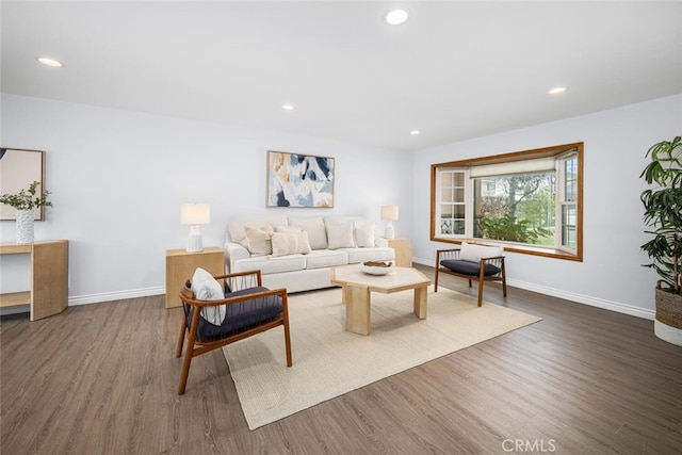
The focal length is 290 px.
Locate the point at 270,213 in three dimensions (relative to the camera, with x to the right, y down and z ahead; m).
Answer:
(-1.15, -0.23, 4.64)

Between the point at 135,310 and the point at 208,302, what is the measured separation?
87.4 inches

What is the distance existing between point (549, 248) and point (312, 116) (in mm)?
4253

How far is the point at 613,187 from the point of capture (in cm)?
346

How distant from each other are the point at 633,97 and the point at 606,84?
666 mm

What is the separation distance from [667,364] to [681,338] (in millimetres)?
563

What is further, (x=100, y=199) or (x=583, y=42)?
(x=100, y=199)

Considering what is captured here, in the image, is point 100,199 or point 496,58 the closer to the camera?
point 496,58

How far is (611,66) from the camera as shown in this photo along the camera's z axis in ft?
8.03

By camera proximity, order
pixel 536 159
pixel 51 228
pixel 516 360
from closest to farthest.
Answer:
pixel 516 360 → pixel 51 228 → pixel 536 159

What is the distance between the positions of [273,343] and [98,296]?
8.70ft

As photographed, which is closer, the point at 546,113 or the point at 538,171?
the point at 546,113

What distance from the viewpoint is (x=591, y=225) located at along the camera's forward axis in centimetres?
365

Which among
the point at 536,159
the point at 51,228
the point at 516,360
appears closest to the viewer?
the point at 516,360

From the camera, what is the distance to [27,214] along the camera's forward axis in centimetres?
302

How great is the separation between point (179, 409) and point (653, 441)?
2610 millimetres

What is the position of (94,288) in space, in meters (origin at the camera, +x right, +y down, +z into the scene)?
(-3.08, 0.76, 3.56)

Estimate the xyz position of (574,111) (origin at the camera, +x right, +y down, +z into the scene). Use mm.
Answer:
(2916, -1448, 3555)

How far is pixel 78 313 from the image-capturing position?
3.19 meters

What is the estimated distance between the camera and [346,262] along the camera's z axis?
4.32 m

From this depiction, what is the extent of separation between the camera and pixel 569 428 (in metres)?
1.58

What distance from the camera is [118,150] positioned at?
364 centimetres

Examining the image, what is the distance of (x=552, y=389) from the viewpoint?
192 cm
